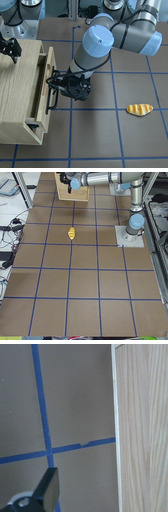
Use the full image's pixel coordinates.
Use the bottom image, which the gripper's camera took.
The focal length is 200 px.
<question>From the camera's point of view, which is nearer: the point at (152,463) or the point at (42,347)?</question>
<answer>The point at (152,463)</answer>
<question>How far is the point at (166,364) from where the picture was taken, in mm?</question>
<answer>About 199 millimeters</answer>
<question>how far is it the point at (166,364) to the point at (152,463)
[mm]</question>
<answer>About 122 millimeters</answer>
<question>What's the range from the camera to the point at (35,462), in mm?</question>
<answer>About 338 millimeters</answer>
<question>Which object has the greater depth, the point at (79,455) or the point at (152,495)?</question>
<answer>The point at (79,455)</answer>
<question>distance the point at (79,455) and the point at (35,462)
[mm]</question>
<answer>About 74 millimeters</answer>
